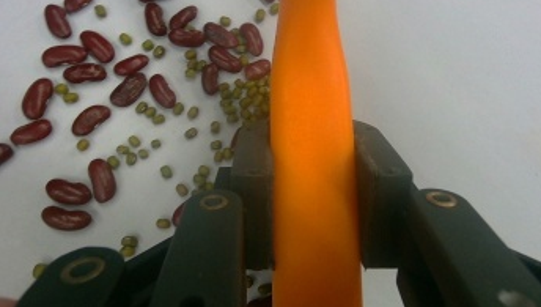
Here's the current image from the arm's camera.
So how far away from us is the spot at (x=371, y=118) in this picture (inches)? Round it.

7 in

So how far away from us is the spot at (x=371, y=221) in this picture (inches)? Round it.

3 in

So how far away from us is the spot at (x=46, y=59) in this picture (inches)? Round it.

6 in

